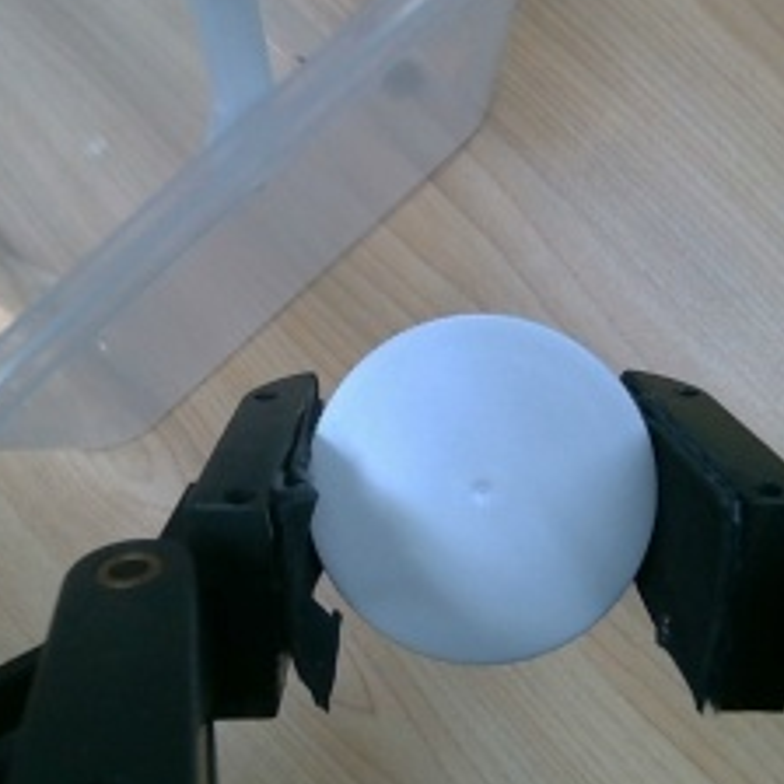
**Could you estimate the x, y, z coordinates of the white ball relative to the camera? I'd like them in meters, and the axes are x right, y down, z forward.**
(0.008, 0.010, 0.083)

